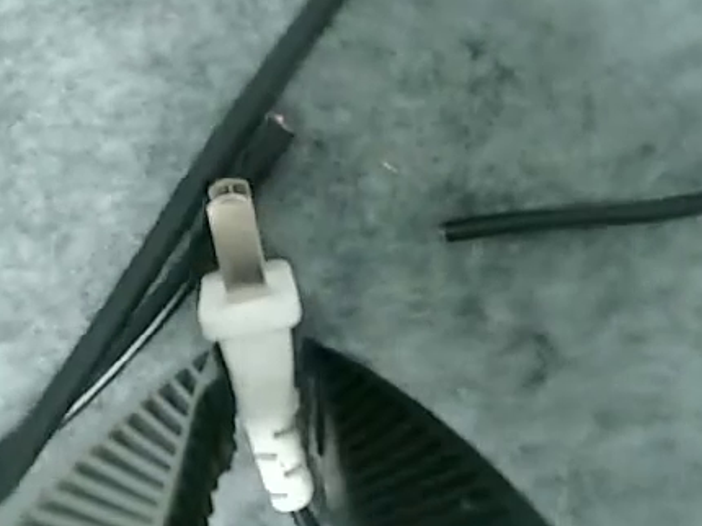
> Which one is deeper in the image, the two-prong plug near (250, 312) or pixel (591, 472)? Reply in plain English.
Of pixel (591, 472) and the two-prong plug near (250, 312), the camera is farther from pixel (591, 472).
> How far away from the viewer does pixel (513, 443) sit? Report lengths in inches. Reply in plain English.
The distance between the lens and pixel (513, 443) is 5.4 inches.
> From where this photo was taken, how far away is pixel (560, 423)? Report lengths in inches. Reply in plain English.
The range from the camera to pixel (560, 423) is 5.4 inches.
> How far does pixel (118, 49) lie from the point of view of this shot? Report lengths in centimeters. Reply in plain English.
The distance from the camera to pixel (118, 49) is 12.4 centimeters.
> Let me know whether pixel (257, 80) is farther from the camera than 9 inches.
nope
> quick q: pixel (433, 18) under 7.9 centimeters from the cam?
nope
